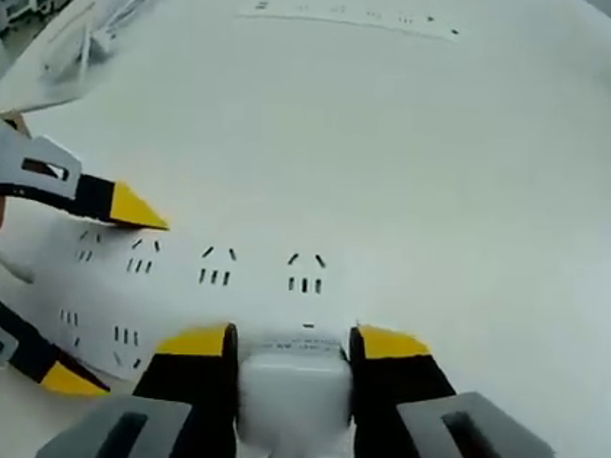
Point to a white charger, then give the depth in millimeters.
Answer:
[292, 384], 82 millimeters

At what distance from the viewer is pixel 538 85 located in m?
0.243

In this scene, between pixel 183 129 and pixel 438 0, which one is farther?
pixel 438 0

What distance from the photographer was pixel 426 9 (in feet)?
0.951

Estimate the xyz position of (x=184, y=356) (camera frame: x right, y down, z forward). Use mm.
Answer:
(-34, 37, 78)

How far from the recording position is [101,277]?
0.149 metres

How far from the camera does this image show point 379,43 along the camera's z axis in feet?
0.846

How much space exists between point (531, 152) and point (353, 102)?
0.164 m

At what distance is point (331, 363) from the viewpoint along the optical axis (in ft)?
0.280

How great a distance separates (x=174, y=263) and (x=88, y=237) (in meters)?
0.066

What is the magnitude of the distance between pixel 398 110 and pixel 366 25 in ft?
0.425

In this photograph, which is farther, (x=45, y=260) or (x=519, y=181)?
(x=519, y=181)

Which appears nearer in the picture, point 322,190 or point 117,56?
point 322,190

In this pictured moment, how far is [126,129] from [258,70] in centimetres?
12.8

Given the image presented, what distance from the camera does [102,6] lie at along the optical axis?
0.253 meters

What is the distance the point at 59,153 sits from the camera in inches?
4.45

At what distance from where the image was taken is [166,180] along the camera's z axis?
0.203 meters

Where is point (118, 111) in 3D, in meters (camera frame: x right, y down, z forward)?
(-0.173, -0.105, 0.232)
